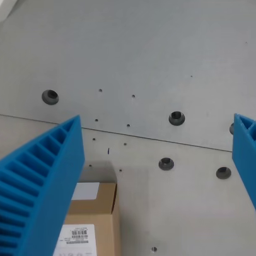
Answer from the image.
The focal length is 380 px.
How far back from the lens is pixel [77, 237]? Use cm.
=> 42.1 centimeters
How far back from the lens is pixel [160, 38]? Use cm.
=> 38.4 centimeters
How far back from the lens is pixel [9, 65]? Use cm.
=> 40.6 centimeters
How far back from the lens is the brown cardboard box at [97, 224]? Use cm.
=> 41.2 centimeters
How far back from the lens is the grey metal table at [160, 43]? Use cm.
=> 38.6 centimeters
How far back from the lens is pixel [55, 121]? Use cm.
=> 43.1 centimeters
